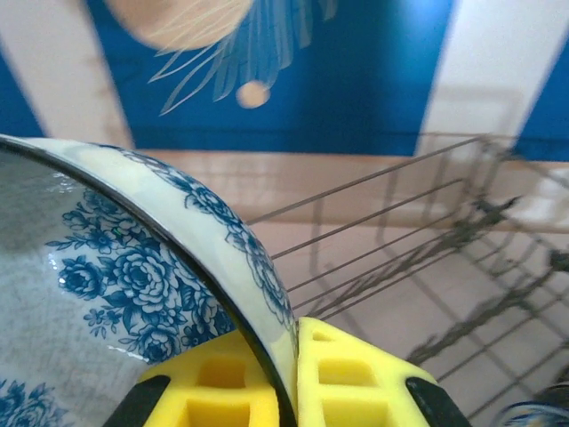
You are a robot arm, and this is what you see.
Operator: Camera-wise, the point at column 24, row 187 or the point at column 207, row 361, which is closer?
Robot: The point at column 207, row 361.
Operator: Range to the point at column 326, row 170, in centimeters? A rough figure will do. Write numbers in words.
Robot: Fifty-two centimetres.
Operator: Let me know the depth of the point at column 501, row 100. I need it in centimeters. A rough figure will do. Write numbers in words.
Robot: Forty-three centimetres.
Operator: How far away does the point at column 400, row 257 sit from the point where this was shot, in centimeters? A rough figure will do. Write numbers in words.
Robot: Forty-nine centimetres.
